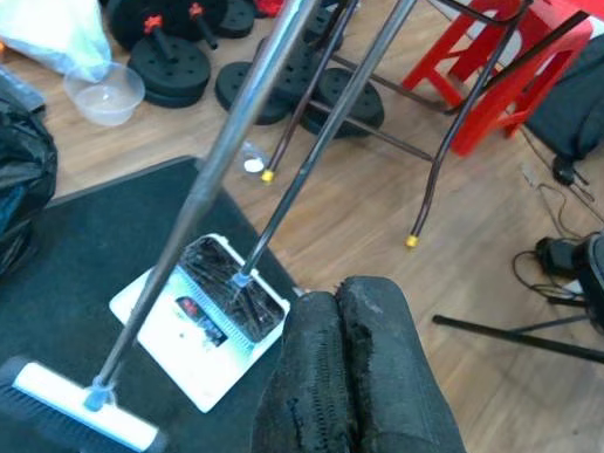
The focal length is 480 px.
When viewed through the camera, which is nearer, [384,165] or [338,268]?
[338,268]

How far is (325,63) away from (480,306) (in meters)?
0.760

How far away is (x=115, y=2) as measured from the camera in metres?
1.097

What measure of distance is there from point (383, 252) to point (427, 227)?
0.196 m

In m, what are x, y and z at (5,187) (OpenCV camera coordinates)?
(-0.449, -0.059, 0.724)

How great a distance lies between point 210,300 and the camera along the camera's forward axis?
891 mm

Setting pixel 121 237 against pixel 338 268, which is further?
pixel 338 268

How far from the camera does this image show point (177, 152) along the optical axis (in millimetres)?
1126

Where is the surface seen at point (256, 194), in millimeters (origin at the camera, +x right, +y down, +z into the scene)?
(-107, -76, 1154)

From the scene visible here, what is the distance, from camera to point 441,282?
4.110 ft

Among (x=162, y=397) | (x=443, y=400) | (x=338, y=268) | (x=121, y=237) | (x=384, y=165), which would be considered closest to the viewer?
(x=443, y=400)

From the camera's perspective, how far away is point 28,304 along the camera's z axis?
32.46 inches

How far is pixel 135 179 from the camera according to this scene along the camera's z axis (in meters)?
1.037

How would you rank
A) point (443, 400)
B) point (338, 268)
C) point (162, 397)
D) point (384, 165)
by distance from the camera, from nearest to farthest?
point (443, 400), point (162, 397), point (338, 268), point (384, 165)

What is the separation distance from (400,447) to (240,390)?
0.862 metres

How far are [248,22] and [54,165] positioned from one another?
2.894 feet

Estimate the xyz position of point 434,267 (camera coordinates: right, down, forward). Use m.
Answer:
(0.362, 0.112, 1.271)

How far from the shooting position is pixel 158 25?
1.183 m

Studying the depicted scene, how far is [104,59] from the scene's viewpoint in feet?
3.688

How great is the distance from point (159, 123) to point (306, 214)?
1.379ft

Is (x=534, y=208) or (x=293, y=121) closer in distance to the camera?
(x=293, y=121)

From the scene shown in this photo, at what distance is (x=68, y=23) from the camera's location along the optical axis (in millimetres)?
1058

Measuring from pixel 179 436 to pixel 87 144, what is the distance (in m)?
0.645
